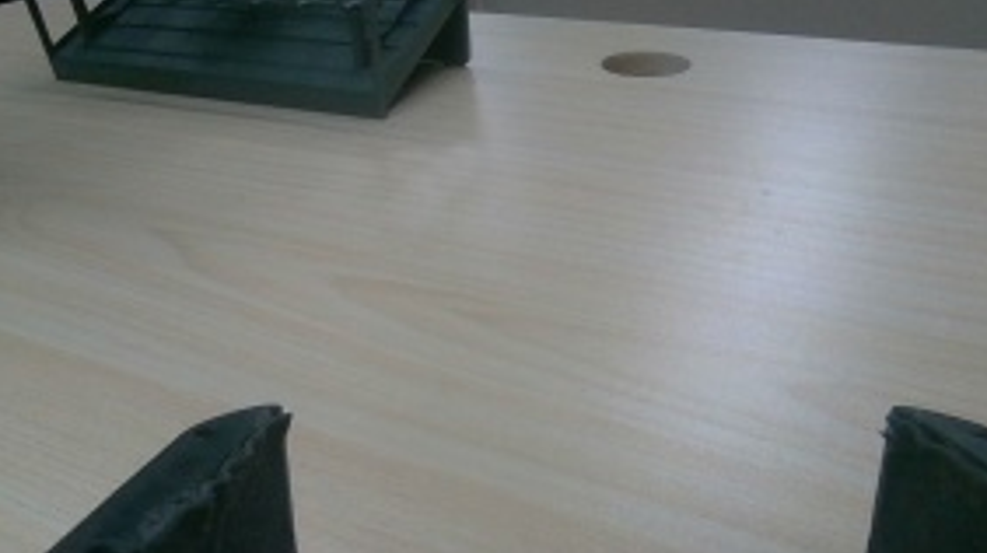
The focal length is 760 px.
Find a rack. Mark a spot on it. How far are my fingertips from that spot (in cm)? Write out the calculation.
Where the fingertips would meet: pixel (569, 436), depth ≈ 11.2 cm
Rack: pixel (278, 50), depth ≈ 39.7 cm
Ahead = object depth − fingertip depth = 39.7 − 11.2 = 28.5 cm
Right of the fingertips ≈ -13.0 cm
Down from the fingertips ≈ -18.5 cm
Total distance = √(ahead² + right² + down²) = √(28.5² + (-13.0)² + (-18.5)²) = 36.4 cm
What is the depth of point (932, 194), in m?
0.287
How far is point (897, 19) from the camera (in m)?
1.405
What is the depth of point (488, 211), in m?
0.288
